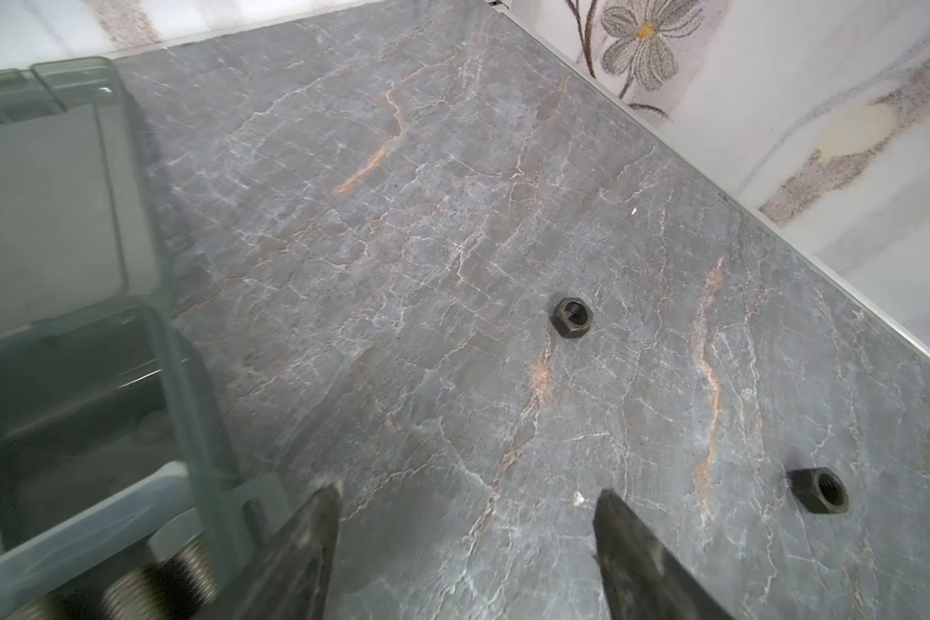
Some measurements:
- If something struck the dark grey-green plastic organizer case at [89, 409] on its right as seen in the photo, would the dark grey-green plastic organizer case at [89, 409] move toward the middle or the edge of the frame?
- The edge
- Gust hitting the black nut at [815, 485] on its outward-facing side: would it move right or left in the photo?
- Left
